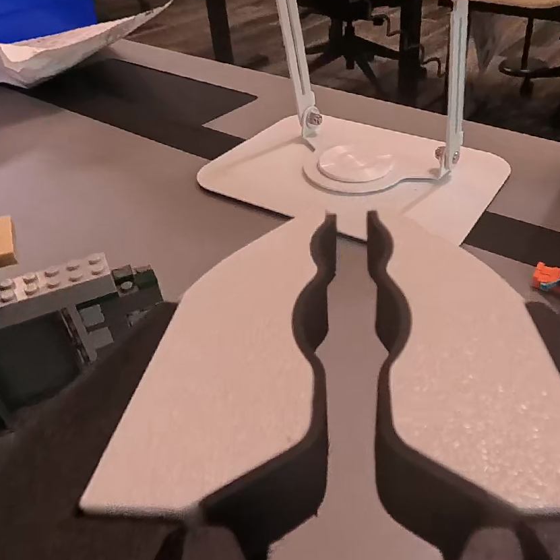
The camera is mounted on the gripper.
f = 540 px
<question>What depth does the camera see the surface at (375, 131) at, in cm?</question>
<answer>49.6cm</answer>
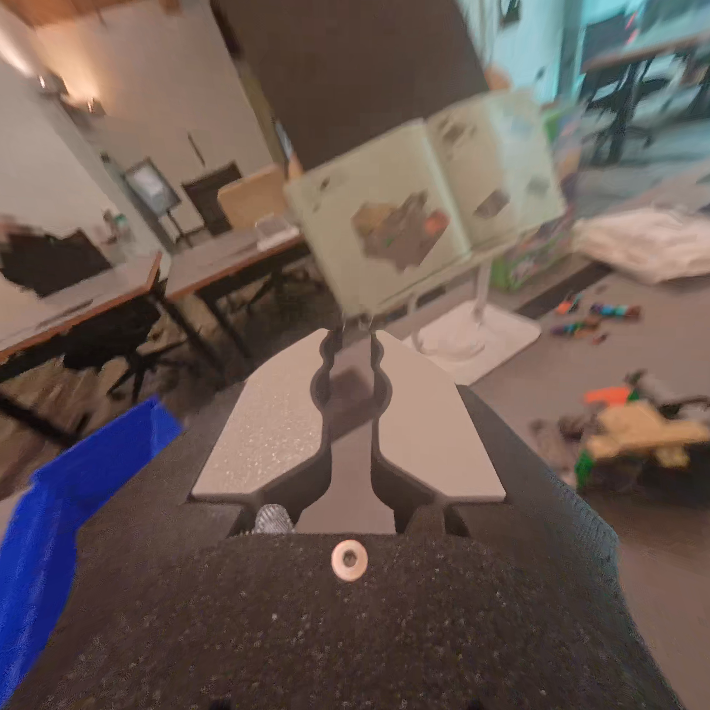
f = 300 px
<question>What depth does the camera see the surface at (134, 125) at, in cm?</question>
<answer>475.6cm</answer>
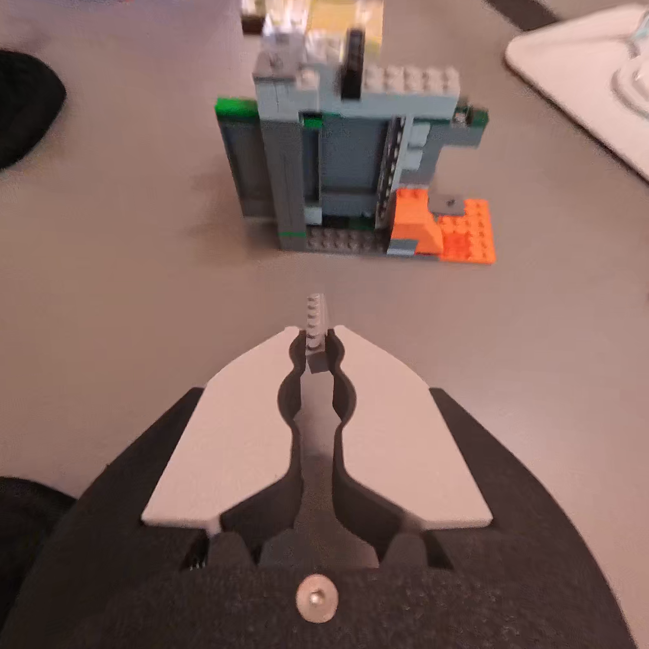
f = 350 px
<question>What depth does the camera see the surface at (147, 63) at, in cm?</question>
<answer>31.2cm</answer>
